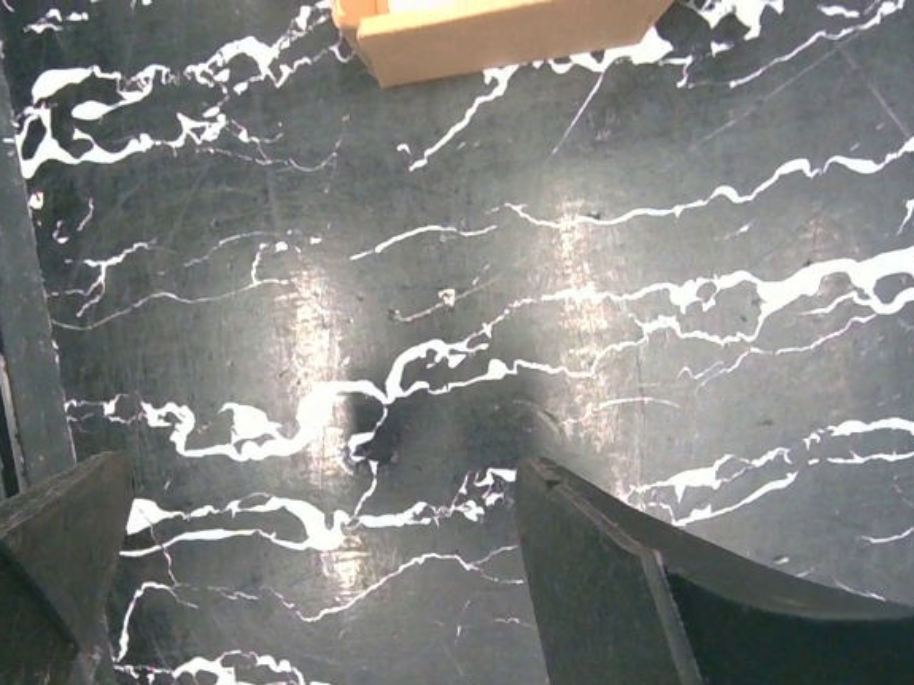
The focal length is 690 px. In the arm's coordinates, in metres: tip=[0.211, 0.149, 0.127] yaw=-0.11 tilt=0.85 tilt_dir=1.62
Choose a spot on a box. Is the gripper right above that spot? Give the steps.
Box: pixel (420, 40)
Spot straight below the gripper: (382, 422)
Error right in the picture ~ 0.018 m
Error up in the picture ~ 0.122 m
Picture right, in the arm's axes = (cos(yaw), sin(yaw)) = (cos(-0.11), sin(-0.11)) = (0.994, -0.110)
Picture up, in the arm's axes = (-sin(yaw), cos(yaw)) = (0.110, 0.994)
Move = error right * picture right + error up * picture up = 0.018 * (0.994, -0.110) + 0.122 * (0.110, 0.994) = (0.031, 0.119) m
Goal = tip + move = (0.211, 0.149) + (0.031, 0.119) = (0.242, 0.268) m
Length of the move = sqrt(0.031**2 + 0.119**2) = 0.123 m
Lined up (within 0.02 m)? 0.123 >= 0.02, so no
